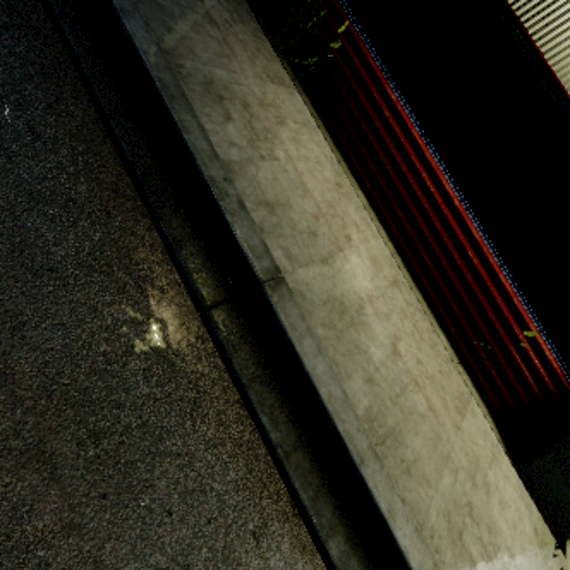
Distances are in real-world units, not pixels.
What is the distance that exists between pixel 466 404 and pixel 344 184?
8.88 feet

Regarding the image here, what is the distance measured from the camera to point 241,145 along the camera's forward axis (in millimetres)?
4601

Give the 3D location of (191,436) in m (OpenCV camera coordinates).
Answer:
(-0.50, 0.80, 3.16)

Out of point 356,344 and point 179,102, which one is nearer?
point 179,102

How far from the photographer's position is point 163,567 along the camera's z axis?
2.71 meters

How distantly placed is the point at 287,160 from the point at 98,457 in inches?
132

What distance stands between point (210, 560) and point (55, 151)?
7.82ft

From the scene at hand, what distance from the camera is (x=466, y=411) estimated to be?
587 centimetres

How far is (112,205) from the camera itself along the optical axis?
136 inches

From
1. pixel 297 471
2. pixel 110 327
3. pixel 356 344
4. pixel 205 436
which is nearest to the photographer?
pixel 110 327

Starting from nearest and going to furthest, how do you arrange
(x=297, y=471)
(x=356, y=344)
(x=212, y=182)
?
(x=297, y=471)
(x=212, y=182)
(x=356, y=344)

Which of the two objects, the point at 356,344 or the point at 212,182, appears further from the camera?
the point at 356,344

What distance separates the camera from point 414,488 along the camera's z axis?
14.0 feet

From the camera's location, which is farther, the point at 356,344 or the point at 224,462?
the point at 356,344

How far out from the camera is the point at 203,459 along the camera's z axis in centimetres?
316

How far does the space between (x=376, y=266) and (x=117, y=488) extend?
12.2 ft

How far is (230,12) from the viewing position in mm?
5882

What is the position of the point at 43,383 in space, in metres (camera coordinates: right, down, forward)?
(-1.08, 0.42, 2.61)

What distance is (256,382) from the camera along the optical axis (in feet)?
12.1

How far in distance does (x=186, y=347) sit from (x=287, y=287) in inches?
38.3

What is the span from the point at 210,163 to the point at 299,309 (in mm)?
1262

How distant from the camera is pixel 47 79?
11.4ft

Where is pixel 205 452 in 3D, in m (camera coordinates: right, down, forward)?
(-0.43, 0.89, 3.19)
